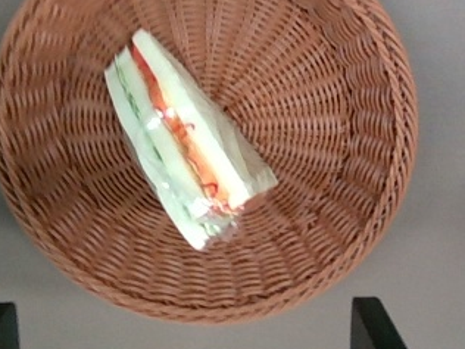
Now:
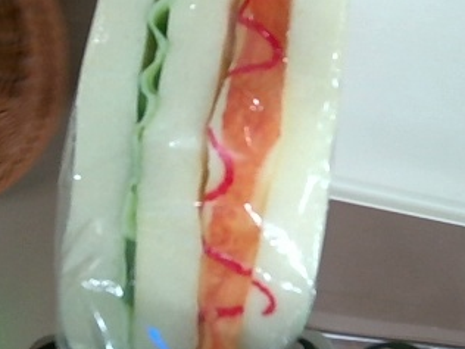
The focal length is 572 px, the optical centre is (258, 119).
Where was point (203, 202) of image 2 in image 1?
out of view
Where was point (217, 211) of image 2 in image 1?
out of view
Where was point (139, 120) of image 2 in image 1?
out of view
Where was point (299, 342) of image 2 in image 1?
on the gripper
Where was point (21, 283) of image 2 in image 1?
out of view
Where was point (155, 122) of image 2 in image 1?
out of view
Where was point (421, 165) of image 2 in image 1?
out of view
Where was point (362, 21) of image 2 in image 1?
out of view
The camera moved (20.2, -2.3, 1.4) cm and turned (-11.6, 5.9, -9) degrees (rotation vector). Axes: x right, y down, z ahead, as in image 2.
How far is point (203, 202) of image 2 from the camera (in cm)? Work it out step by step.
In image 1: out of view, so can't triangulate
Estimated depth ≈ 10.6 cm
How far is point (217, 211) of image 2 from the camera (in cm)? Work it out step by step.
In image 1: out of view, so can't triangulate
Estimated depth ≈ 10.6 cm
